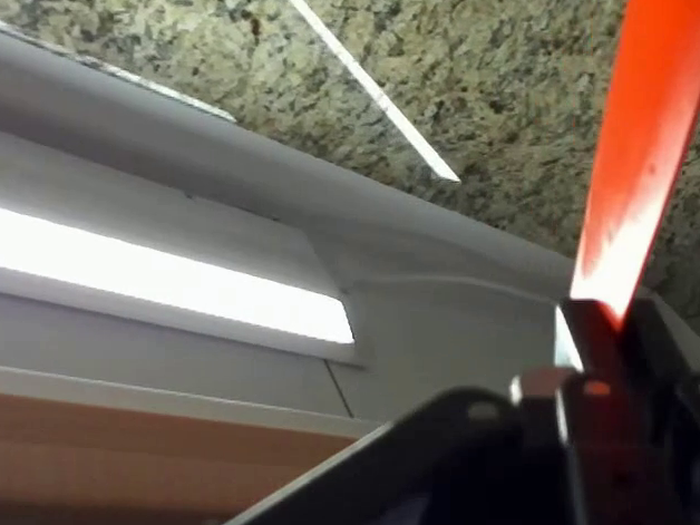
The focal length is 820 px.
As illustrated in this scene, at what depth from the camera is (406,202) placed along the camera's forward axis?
552 mm

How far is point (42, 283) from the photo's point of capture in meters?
0.327

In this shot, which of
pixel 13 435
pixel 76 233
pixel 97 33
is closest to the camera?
pixel 13 435

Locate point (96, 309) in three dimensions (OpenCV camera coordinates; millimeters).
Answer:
(-99, 19, 341)

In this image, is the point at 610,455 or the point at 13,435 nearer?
the point at 610,455

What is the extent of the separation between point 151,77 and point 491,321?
0.256m

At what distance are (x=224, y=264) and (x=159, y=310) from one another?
5.4 cm

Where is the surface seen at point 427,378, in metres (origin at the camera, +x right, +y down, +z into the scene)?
(0.042, 0.062, 0.438)

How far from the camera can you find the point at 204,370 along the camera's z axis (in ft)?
1.137

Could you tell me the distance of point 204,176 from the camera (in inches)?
18.24

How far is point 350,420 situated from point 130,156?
0.205 m

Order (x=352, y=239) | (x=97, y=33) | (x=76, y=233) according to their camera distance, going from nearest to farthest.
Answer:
1. (x=76, y=233)
2. (x=97, y=33)
3. (x=352, y=239)

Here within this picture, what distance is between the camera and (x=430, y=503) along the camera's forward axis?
10.5cm

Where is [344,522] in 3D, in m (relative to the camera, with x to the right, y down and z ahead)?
(0.000, 0.031, 0.097)

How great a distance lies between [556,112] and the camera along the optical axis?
1.856 ft

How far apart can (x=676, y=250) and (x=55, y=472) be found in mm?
614

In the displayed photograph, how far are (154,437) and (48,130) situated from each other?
0.772 feet

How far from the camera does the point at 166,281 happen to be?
365 millimetres

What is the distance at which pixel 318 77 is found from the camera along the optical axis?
0.491m

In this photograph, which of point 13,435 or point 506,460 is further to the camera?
point 13,435

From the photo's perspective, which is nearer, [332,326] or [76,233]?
[76,233]

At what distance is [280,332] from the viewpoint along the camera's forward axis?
38.8 cm

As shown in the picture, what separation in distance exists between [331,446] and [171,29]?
270mm
